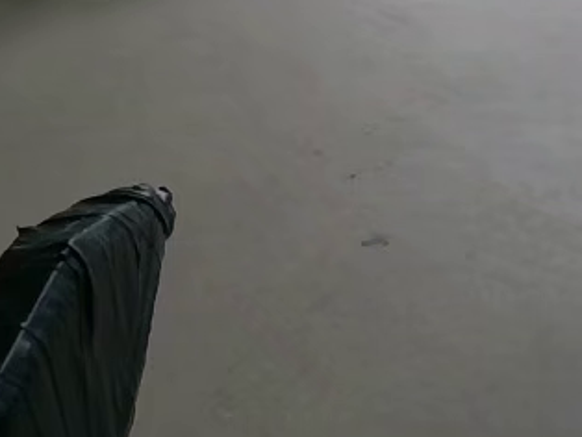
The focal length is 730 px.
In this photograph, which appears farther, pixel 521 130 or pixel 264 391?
pixel 521 130

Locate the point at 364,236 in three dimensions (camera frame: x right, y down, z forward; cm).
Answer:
(2.3, 0.5, 23.2)

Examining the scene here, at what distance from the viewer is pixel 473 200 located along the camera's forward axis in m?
0.239

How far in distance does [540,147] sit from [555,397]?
10.5 cm

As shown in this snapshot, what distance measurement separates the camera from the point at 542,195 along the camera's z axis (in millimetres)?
238

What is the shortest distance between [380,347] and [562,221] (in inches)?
2.95

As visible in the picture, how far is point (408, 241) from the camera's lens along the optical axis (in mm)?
228

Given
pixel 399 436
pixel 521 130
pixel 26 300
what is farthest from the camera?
pixel 521 130

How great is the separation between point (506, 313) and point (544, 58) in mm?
145

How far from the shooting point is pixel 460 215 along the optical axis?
235 millimetres

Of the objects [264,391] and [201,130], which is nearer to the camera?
[264,391]

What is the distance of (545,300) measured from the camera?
0.672ft

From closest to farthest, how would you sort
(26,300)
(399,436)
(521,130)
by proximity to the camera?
(26,300)
(399,436)
(521,130)

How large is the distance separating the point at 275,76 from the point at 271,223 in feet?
0.309

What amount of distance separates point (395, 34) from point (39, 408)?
0.292 metres

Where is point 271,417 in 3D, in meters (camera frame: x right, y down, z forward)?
(-0.004, 0.049, 0.188)

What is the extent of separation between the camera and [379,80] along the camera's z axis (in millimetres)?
301

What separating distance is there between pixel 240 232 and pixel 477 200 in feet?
0.255

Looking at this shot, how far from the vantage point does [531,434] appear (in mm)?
175

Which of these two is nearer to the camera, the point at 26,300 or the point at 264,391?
the point at 26,300

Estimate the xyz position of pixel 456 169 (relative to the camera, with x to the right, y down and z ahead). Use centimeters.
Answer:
(5.8, -1.7, 25.3)

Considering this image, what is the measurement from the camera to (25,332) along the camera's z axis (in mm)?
66

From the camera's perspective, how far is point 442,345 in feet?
0.650
